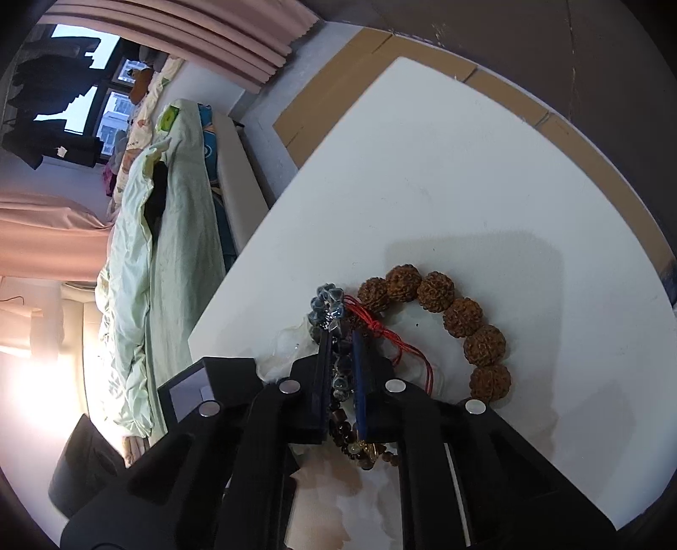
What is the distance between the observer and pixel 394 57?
2.277 ft

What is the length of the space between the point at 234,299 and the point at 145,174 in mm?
639

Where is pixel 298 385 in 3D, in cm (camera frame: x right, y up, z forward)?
(-1.5, -4.0, 8.5)

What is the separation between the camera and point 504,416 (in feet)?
0.312

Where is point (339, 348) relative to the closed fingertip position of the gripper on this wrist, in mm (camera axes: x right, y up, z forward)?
(-1, -4, 4)

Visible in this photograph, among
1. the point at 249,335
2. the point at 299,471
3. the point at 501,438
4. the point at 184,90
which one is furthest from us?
the point at 184,90

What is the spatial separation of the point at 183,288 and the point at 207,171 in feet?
1.660

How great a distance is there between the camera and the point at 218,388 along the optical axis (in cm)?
18.5

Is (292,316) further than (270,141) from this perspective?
No

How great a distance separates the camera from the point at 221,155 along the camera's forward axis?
86.7cm

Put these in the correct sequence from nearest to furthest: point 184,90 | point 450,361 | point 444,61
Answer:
point 450,361 < point 444,61 < point 184,90

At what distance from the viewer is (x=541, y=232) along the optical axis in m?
0.094

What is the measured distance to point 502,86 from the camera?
0.460 metres

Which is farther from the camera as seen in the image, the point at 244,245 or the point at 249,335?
the point at 244,245

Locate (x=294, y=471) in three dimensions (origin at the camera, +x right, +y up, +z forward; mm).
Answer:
(-39, -176, 176)

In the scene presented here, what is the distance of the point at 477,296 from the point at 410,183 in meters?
0.075

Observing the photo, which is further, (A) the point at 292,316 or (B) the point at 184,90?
(B) the point at 184,90

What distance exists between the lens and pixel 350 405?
14.0cm

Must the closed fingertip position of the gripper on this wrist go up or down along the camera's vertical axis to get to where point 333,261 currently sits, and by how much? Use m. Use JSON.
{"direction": "up", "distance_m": 0.043}

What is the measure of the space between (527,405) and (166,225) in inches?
29.34

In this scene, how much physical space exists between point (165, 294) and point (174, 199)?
26.2cm

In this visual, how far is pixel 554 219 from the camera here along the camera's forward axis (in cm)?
8.9

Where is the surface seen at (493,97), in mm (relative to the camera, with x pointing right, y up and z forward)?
(407, 460, 483)

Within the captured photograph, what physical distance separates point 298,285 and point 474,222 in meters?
0.133

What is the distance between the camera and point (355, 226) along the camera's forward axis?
0.168 metres

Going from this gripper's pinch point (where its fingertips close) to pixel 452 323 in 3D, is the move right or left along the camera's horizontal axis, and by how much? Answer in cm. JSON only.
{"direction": "right", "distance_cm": 5.0}

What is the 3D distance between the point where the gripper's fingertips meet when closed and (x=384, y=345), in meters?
0.029
